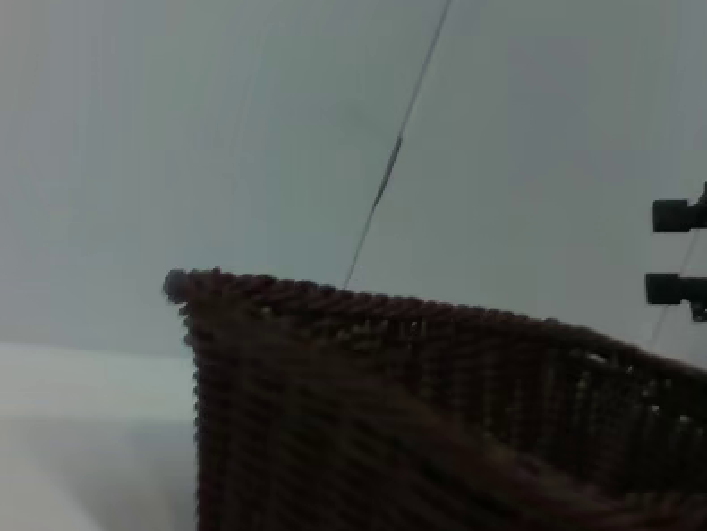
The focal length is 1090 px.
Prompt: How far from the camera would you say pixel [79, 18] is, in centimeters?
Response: 47.1 cm.

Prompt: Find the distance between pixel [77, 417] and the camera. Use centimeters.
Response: 47.9 cm.

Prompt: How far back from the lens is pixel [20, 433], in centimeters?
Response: 44.4 cm.

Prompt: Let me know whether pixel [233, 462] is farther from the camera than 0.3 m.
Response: Yes.

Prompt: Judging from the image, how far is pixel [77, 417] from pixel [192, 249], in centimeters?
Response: 11.2 cm.

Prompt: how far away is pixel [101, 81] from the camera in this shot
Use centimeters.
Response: 48.8 cm.

